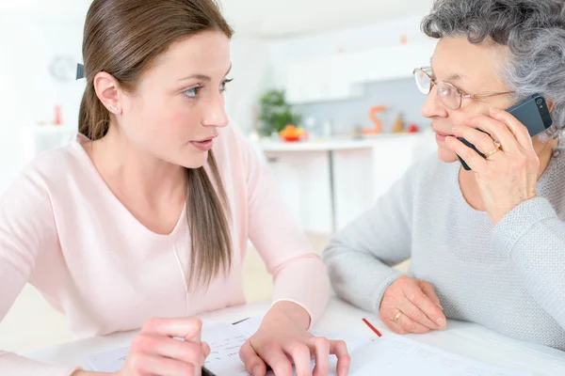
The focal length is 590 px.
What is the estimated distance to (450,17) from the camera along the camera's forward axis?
1.14 meters

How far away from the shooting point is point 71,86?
639 centimetres

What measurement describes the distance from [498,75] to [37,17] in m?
6.04

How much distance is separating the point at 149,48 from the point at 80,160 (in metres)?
0.31

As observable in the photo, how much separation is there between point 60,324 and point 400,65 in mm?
4228

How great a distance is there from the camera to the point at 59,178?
1.20 m

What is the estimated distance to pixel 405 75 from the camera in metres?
6.06

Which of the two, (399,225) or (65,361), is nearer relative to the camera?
(65,361)

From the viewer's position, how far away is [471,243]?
4.02ft

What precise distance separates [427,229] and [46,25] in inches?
235

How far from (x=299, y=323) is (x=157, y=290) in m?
0.34

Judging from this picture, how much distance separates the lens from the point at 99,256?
1.21m

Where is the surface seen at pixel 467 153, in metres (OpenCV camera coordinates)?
(0.33, -0.06, 1.05)

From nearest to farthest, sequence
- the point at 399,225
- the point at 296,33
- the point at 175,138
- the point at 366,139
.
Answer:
the point at 175,138 < the point at 399,225 < the point at 366,139 < the point at 296,33

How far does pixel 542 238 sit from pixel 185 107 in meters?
0.69

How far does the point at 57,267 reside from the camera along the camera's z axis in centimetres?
121

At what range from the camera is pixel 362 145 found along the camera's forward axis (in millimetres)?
5473

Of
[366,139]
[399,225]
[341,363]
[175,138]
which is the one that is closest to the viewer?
[341,363]

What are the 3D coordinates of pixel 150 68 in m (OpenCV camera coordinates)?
(-0.26, -0.23, 1.15)

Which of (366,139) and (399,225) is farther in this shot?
(366,139)

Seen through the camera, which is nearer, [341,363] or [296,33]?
[341,363]

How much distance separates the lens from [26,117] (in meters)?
6.16

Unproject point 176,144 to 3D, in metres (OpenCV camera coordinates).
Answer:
(-0.22, -0.09, 1.20)
